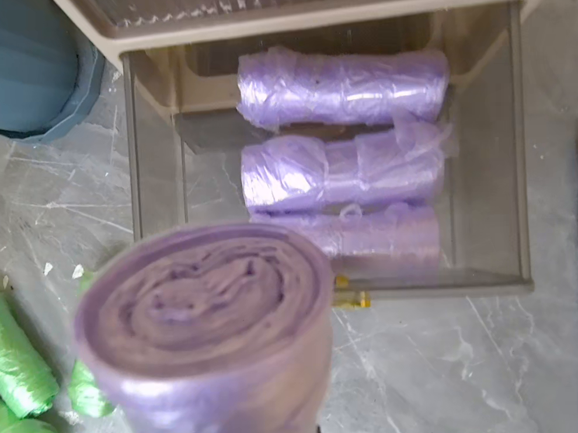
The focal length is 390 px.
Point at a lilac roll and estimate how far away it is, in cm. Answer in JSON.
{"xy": [343, 90], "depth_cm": 21.1}
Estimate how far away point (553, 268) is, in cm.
30.2
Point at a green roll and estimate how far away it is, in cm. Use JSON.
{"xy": [20, 374], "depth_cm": 32.6}
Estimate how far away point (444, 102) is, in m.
0.213
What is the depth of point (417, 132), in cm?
20.5
